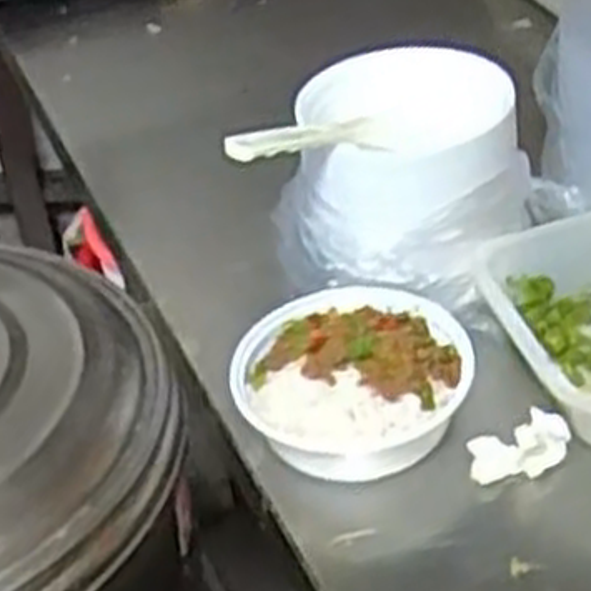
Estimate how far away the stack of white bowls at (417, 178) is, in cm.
97.5
